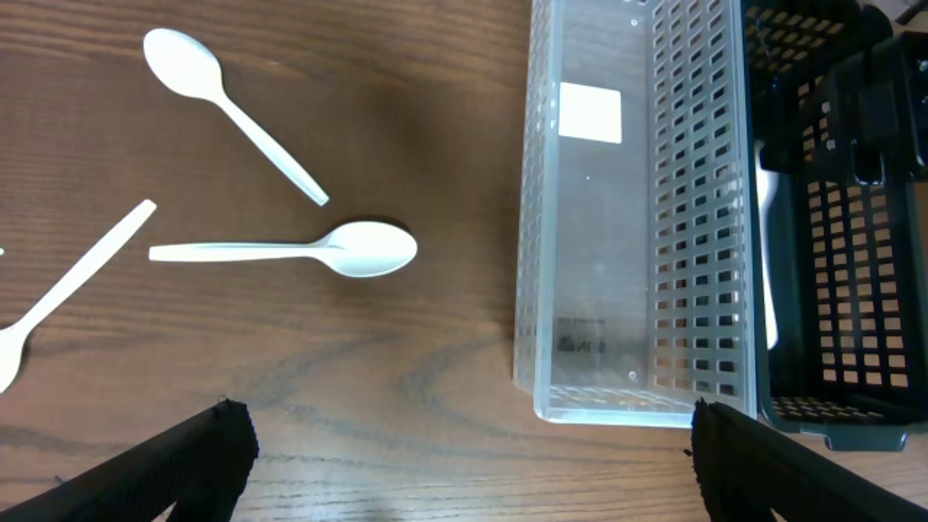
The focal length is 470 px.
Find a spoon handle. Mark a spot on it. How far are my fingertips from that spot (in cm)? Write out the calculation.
Where the fingertips would meet: at (462, 428), depth ~ 9.5 cm
Spoon handle: at (279, 157), depth ~ 31.8 cm
Forward = object depth - fingertip depth = 31.8 - 9.5 = 22.3 cm
Right of the fingertips ~ -12.7 cm
Down from the fingertips ~ -10.4 cm
Straight-line distance = sqrt(forward**2 + right**2 + down**2) = sqrt(22.3**2 + (-12.7)**2 + (-10.4)**2) = 27.7 cm
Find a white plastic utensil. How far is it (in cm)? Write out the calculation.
Position in the image: (369, 248)
Opposite edges: (150, 250), (416, 250)
Span in the image = 416 - 150 = 266 px
Actual span ~ 16.8 cm
Depth = focal length * actual span / span in the image = 470 * 16.8 / 266 = 29.7 cm
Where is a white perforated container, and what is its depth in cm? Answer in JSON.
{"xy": [635, 306], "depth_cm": 35.2}
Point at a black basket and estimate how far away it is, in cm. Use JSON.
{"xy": [843, 370], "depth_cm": 33.6}
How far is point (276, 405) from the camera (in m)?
0.29
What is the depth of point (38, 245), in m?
0.28
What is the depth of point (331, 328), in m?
0.31
